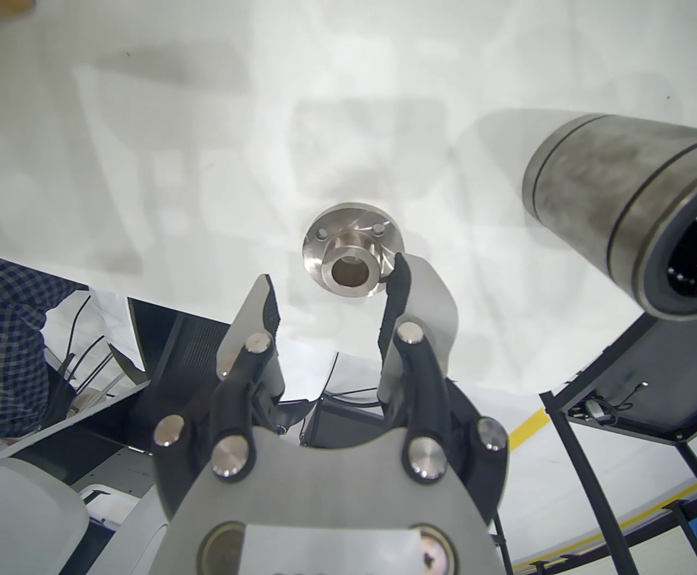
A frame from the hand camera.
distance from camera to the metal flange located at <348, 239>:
12.7 cm.
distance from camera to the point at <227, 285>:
17.6 cm.
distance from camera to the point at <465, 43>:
9.1 cm.
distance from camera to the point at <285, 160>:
12.6 cm.
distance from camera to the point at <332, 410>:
114.5 cm.
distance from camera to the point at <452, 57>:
9.5 cm.
